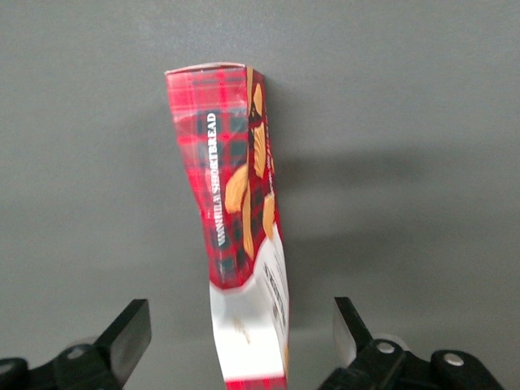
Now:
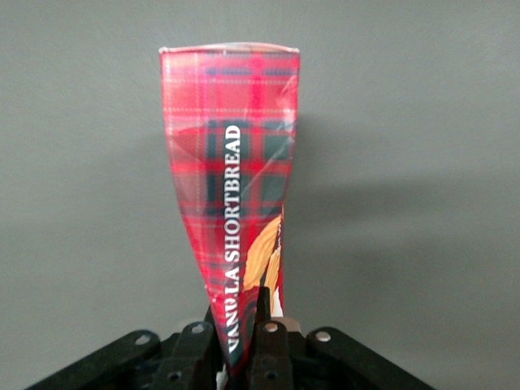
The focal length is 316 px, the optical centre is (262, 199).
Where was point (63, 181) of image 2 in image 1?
[41, 127]
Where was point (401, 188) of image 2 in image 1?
[394, 128]
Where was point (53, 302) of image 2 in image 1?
[42, 252]
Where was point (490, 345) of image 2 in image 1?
[479, 288]
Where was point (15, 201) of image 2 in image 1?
out of view
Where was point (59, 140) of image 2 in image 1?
[32, 81]
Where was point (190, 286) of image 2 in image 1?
[178, 234]
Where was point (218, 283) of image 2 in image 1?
moved
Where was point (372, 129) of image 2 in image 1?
[364, 63]
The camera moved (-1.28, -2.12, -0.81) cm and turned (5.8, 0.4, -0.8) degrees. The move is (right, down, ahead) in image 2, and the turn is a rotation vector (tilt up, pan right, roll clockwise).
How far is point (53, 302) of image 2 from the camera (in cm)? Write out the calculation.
Match in image 1: (42, 252)
Lens distortion: small
Corrected for the turn = (42, 252) rotated by (-5.8, -0.4, 0.8) degrees = (33, 283)
Disparity in x = 33 - 53 = -20 px
Pixels from centre = 33 - 262 = -229 px
Depth = (focal length × move right - pixels from centre × move ahead) / disparity = (316 × (-1.28) - (-229) × (-0.81)) / (-20) = (-404.48 - 185.49) / (-20) = -589.97 / (-20) = 29.5 cm
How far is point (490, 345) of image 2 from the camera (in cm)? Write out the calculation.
Match in image 1: (479, 288)
Lens distortion: small
Corrected for the turn = (479, 288) rotated by (-5.8, -0.4, 0.8) degrees = (482, 326)
Disparity in y = 326 - 345 = -19 px
Pixels from centre = 326 - 199 = 127 px
Depth = (focal length × move down - pixels from centre × move ahead) / disparity = (316 × (-2.12) - 127 × (-0.81)) / (-19) = (-669.92 - (-102.87)) / (-19) = -567.05 / (-19) = 29.8 cm
